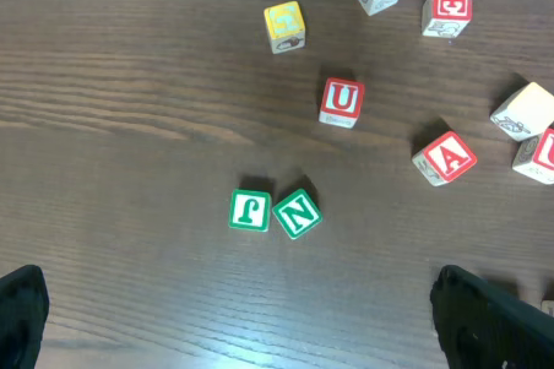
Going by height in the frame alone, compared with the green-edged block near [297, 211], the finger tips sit lower.
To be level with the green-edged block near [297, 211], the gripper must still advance 18.5 cm.
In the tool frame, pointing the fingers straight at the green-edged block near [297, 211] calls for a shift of 4.8 cm right and 10.7 cm down.
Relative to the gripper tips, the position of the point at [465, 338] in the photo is lower.
